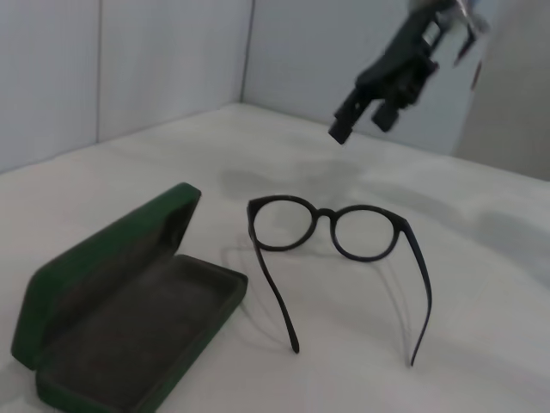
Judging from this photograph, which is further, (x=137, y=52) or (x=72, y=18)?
(x=137, y=52)

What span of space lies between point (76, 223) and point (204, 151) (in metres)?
0.259

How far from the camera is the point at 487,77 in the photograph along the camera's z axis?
2.743 ft

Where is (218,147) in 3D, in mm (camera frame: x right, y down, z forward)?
(-71, -85, 728)

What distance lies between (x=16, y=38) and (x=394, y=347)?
1.422 feet

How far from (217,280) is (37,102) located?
29.5 centimetres

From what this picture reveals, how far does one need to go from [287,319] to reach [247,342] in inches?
1.49

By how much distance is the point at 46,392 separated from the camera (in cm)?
28.8

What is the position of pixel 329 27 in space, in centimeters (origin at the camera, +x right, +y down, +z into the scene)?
(10.0, -30.1, 87.7)

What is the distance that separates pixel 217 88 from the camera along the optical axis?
89.8cm

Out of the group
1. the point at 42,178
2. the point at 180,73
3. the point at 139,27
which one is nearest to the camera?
the point at 42,178

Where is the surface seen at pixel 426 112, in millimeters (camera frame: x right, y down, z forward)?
(259, -159, 866)

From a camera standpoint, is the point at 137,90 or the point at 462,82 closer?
the point at 137,90

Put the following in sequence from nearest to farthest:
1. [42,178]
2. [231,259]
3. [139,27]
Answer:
[231,259], [42,178], [139,27]

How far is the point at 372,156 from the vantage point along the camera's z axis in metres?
0.803

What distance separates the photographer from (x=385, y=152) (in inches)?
32.58

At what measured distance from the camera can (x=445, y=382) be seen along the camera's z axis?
1.161ft

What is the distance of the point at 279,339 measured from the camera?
1.207 ft

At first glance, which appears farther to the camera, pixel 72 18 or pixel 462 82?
pixel 462 82

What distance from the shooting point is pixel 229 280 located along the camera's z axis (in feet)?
1.310

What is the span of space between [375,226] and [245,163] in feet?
0.676

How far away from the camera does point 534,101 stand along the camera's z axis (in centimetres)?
82.9

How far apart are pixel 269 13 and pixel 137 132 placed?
351 millimetres
